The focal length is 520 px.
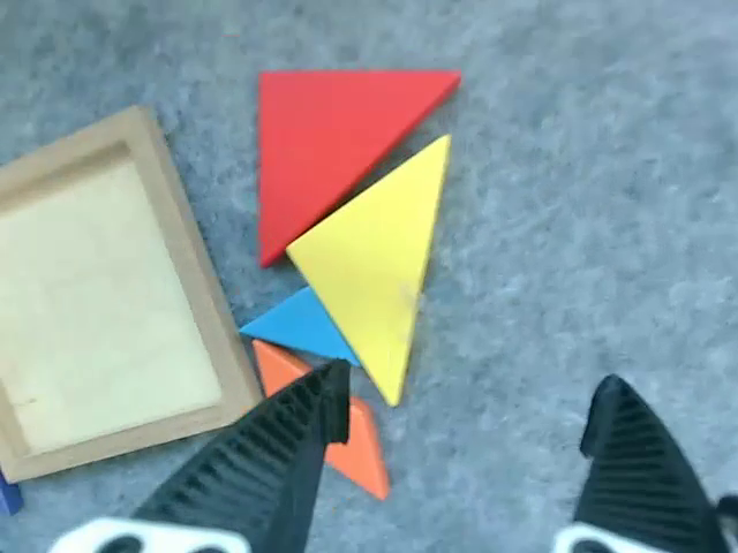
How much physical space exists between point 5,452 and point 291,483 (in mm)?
196

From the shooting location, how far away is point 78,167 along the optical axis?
0.195m

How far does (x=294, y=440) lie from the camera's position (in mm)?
95

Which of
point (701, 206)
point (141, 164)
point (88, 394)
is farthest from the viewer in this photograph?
point (88, 394)

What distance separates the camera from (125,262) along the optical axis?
201 millimetres

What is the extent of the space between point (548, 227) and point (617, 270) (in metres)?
0.026

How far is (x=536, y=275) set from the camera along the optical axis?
0.177 meters

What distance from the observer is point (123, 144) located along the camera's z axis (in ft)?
0.622

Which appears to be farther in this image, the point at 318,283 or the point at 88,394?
the point at 88,394

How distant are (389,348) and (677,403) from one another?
98 mm

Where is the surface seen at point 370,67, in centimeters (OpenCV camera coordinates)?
(-0.4, -7.2, 17.9)

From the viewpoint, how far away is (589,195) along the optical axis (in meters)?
0.171

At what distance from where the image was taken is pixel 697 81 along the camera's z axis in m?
0.161

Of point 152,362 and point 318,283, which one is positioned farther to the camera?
point 152,362

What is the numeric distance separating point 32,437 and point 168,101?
151mm

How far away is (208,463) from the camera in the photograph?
0.088 meters

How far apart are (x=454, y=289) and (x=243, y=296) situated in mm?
80

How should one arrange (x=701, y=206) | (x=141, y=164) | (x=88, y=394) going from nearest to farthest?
(x=701, y=206) < (x=141, y=164) < (x=88, y=394)

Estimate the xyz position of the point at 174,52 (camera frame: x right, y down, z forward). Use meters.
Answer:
(-0.076, -0.082, 0.191)

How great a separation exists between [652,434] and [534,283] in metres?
0.085

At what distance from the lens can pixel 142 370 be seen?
206 millimetres

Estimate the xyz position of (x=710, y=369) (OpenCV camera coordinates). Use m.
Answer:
(0.107, 0.030, 0.171)
